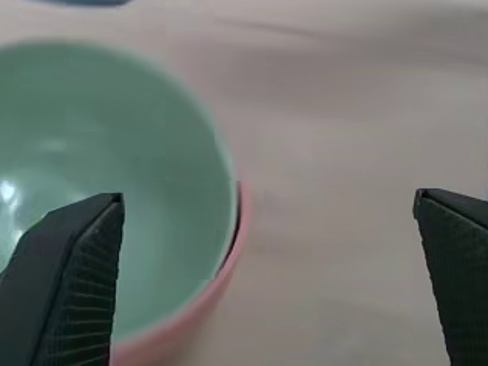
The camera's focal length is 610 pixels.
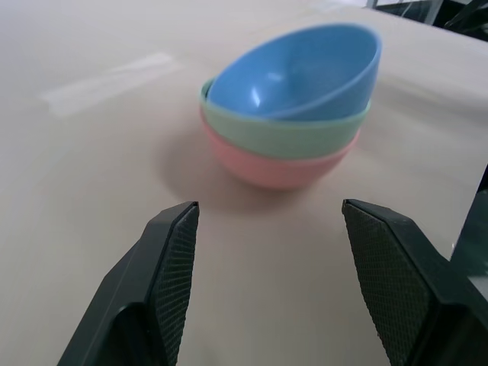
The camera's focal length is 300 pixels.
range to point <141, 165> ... 26.6 centimetres
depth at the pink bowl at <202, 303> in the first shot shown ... 23.8 centimetres
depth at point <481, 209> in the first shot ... 8.8 centimetres
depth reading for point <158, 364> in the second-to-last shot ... 24.4 centimetres
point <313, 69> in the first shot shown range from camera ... 38.6 centimetres
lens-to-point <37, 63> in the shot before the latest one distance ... 25.3 centimetres
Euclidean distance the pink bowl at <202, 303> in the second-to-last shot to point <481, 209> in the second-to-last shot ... 16.4 centimetres
